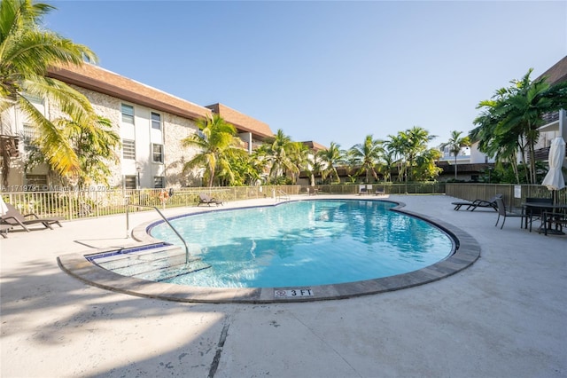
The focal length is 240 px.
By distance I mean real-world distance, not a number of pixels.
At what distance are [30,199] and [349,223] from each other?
14374 mm

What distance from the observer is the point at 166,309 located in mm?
3109

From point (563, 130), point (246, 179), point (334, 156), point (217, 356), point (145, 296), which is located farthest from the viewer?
point (334, 156)

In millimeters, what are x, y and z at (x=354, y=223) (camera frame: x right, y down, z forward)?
(3502, 1675, 11961)

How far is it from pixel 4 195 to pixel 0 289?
8832 mm

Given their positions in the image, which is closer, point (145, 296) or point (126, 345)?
point (126, 345)

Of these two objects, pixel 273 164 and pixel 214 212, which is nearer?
pixel 214 212

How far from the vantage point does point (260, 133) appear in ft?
103

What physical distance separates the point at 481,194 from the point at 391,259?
45.5 feet

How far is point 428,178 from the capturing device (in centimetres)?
3241

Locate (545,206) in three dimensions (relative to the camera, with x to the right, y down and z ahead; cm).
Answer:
(734, 48, 683)

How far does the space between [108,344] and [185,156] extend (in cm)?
2111

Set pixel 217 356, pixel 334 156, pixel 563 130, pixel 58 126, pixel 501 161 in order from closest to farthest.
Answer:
pixel 217 356 → pixel 58 126 → pixel 563 130 → pixel 501 161 → pixel 334 156

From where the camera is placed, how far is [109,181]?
52.9ft

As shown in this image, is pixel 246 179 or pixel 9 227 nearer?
pixel 9 227

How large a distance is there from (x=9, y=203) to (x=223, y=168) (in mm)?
13351

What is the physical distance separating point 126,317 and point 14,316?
1.38 m

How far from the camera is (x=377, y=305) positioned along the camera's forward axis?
3.14 m

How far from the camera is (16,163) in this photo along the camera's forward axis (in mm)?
12578

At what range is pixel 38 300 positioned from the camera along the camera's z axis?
337 centimetres

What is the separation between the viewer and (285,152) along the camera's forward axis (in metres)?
29.5

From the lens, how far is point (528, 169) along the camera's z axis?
18109 millimetres

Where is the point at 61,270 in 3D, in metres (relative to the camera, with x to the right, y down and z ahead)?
(-4.17, 1.52, 4.57)
